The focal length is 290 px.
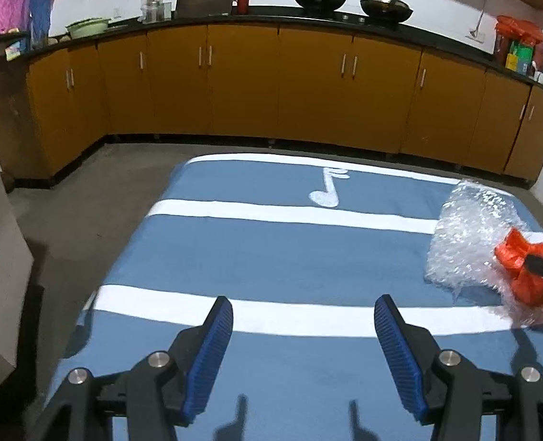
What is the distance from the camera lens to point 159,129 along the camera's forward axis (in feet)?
5.492

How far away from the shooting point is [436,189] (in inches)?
14.84

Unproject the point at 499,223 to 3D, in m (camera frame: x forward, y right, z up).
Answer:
(0.273, 0.270, -0.002)

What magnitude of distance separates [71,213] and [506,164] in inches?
100.74

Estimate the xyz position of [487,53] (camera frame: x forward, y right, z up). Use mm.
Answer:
(1502, 1578, 1305)

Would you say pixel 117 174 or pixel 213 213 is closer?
pixel 213 213

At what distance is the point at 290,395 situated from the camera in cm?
16.0

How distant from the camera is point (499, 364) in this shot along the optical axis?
15.9cm

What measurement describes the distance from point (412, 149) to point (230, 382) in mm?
1725

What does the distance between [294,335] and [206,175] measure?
25.4cm

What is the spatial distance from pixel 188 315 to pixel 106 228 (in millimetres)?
1080

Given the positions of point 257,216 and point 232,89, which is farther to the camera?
point 232,89

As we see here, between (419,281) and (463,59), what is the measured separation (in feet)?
5.330

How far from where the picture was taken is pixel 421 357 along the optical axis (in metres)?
0.070

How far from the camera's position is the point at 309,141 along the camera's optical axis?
1.638 m

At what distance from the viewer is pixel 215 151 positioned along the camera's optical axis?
1655 mm

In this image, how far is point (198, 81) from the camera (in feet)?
4.858

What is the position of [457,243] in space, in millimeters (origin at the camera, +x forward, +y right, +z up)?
(250, 185, -22)

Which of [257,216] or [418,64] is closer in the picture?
[257,216]

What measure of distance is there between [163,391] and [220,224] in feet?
0.786

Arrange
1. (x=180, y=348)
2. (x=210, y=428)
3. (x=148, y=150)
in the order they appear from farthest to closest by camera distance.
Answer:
1. (x=148, y=150)
2. (x=210, y=428)
3. (x=180, y=348)

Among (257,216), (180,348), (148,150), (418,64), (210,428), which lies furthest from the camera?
(148,150)

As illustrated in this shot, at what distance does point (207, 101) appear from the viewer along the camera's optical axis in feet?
5.079
